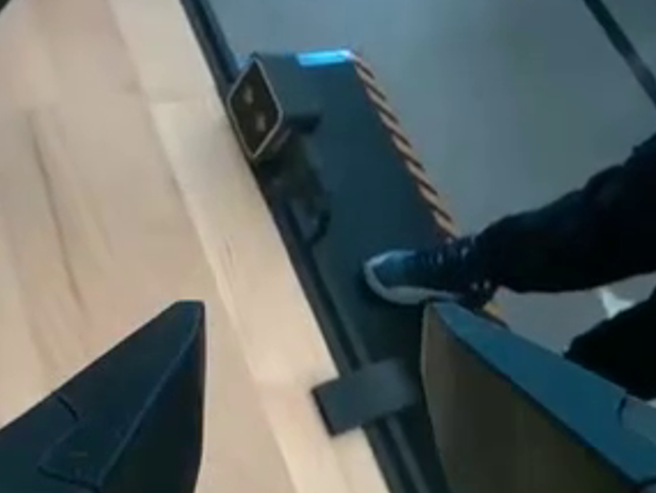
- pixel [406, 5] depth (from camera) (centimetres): 196
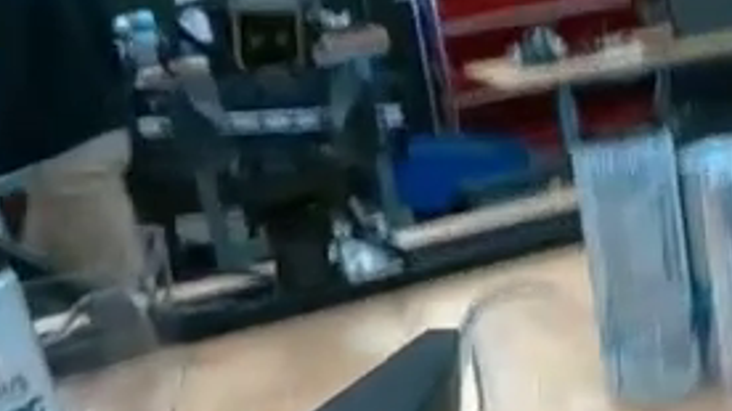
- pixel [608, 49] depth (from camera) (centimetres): 304
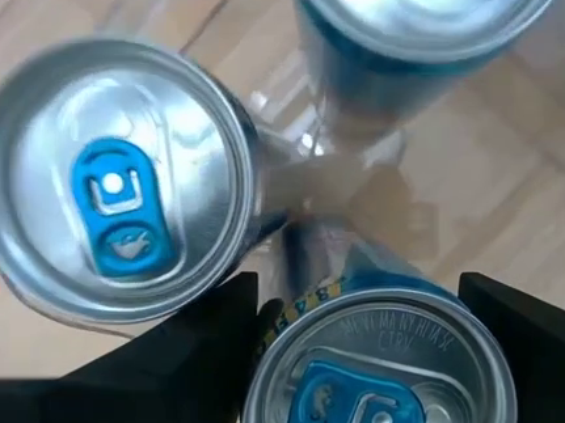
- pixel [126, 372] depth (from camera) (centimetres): 6
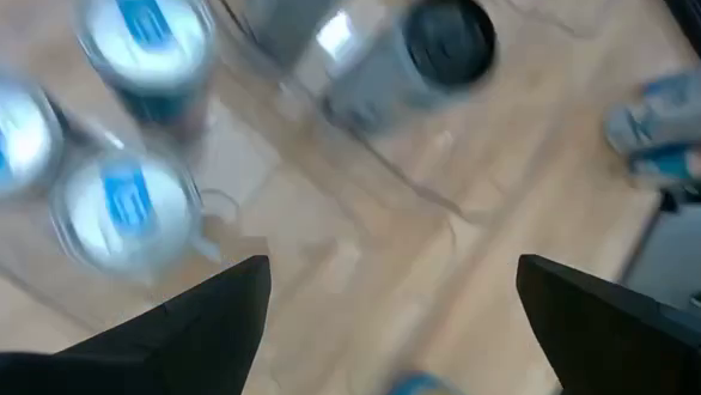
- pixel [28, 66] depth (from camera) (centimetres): 26
